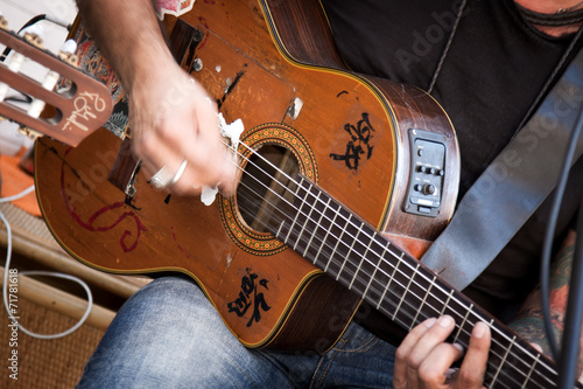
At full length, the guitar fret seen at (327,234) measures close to 6.0 cm.
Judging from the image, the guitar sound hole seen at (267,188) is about 8.9 cm long.
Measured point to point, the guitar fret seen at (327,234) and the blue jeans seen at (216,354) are 16.6 cm apart.
